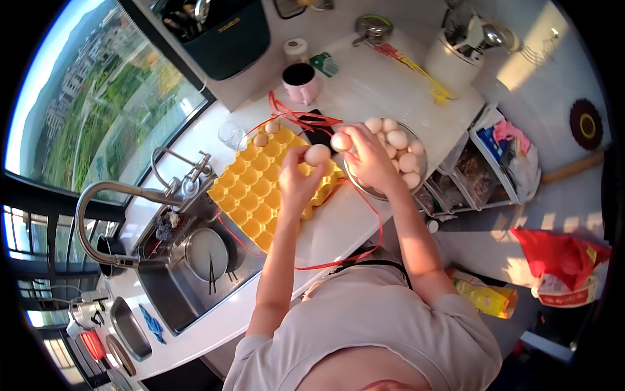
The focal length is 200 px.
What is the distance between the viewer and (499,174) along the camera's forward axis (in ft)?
1.580

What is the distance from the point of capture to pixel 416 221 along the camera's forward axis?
320 millimetres

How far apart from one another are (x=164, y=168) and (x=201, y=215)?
27.0 centimetres

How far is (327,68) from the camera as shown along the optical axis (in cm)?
55.0

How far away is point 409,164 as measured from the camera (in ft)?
1.438

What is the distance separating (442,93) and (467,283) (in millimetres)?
1217

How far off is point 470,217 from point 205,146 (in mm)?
1355

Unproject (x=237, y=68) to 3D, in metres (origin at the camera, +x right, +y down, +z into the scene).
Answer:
(-0.203, -0.339, 0.434)

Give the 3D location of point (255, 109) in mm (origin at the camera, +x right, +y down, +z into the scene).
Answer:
(-193, -282, 607)

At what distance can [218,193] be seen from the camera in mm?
539

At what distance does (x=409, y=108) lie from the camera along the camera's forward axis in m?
0.521

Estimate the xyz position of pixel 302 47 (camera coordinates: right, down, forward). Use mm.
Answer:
(-33, -446, 490)

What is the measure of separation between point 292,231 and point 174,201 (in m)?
0.481

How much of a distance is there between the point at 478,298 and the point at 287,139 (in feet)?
4.508

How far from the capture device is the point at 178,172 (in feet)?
2.165

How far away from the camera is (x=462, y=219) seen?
3.373 ft

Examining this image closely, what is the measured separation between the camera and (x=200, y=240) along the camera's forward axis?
28.56 inches
